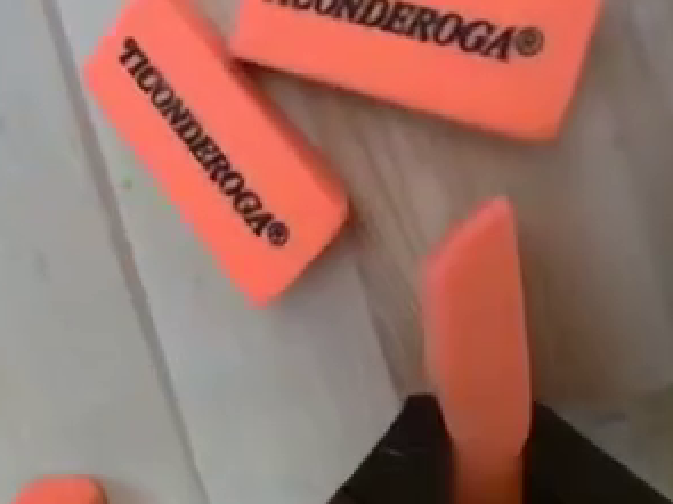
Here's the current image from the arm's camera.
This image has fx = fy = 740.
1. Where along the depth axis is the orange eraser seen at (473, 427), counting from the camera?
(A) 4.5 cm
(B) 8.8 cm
B
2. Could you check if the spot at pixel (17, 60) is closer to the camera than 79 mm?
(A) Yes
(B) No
B
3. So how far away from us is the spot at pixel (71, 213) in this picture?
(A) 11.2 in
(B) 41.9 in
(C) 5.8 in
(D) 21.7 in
C
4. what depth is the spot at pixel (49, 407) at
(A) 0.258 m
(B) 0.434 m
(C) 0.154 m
C
